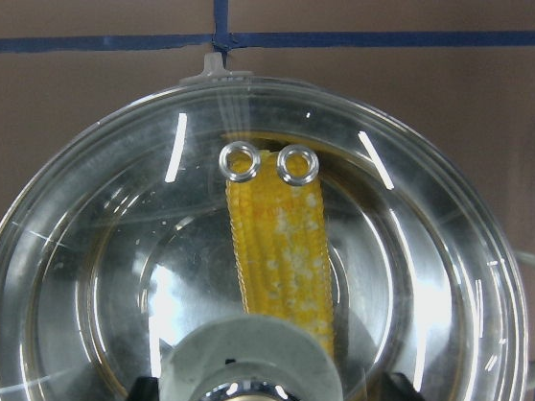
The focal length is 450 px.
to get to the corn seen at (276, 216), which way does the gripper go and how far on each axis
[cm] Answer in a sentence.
Relative to the gripper's fingertips, the corn is positioned 0.9 centimeters right, 5.7 centimeters up and 7.4 centimeters forward.
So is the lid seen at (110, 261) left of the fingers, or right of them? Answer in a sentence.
Relative to the gripper, the lid is on the left.
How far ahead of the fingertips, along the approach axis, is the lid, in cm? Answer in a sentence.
The approach depth from the fingertips to the lid is about 12.1 centimeters.
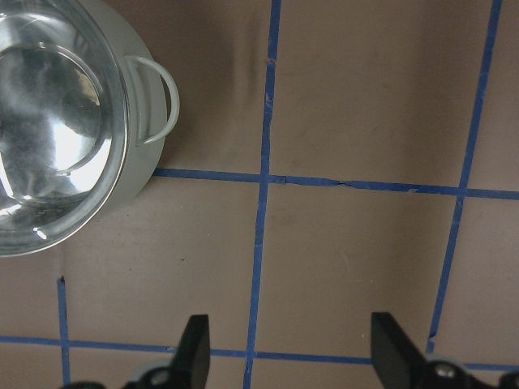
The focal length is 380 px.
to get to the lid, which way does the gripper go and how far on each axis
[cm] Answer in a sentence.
Relative to the gripper's fingertips, the lid is positioned 20.3 centimeters left, 12.0 centimeters up and 21.7 centimeters forward.
